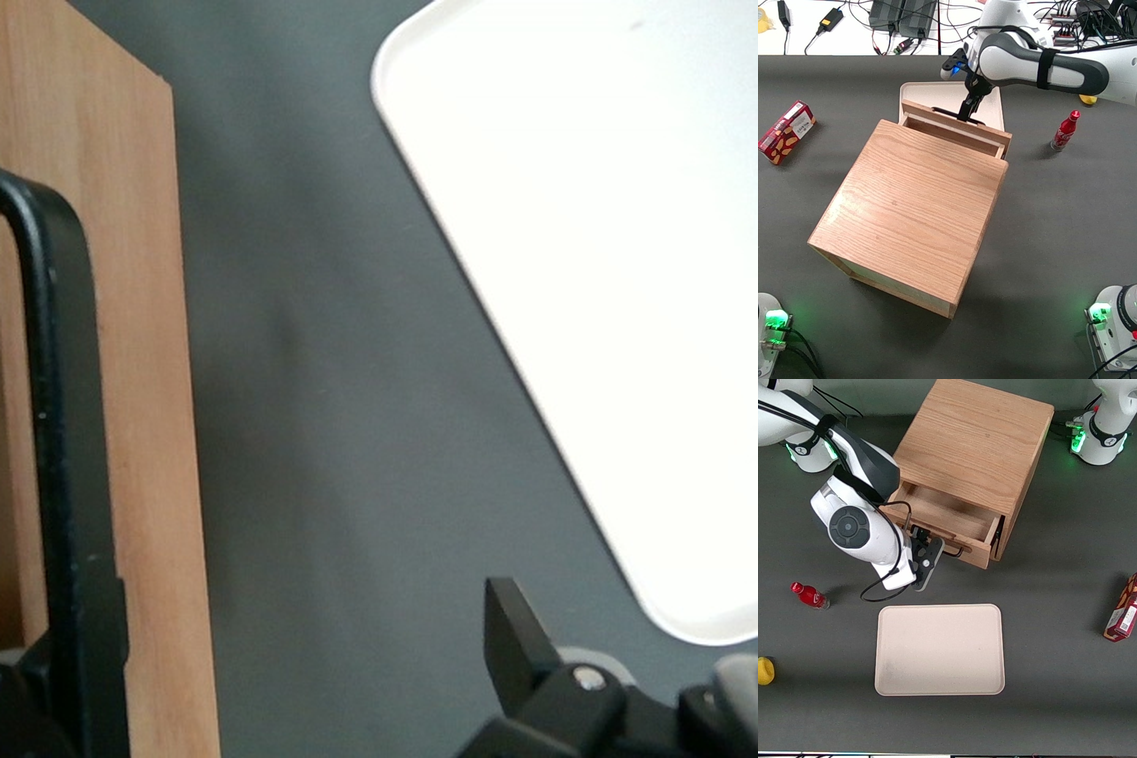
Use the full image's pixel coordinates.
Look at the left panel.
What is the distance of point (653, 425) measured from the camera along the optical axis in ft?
1.095

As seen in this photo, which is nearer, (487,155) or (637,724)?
(637,724)

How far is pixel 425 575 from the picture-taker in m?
0.366

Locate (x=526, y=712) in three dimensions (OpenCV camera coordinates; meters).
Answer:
(0.021, 0.049, 0.090)

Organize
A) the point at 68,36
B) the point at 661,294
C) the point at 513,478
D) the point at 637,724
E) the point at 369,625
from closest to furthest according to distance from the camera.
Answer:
the point at 637,724 < the point at 68,36 < the point at 661,294 < the point at 513,478 < the point at 369,625

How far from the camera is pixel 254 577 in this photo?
1.278 feet

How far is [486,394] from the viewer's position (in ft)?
1.155

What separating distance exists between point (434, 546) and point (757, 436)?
0.591 feet

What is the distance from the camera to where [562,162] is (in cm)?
33.5

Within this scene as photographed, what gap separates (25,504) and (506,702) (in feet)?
0.396

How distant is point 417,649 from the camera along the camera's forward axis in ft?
1.214

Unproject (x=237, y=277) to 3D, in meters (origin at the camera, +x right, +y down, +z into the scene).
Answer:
(-0.089, -0.064, 0.379)

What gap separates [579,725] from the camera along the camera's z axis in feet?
0.282

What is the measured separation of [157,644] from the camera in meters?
0.189

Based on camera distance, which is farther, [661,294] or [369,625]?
[369,625]

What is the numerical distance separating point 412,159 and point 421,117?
0.080 feet

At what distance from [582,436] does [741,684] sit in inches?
10.01
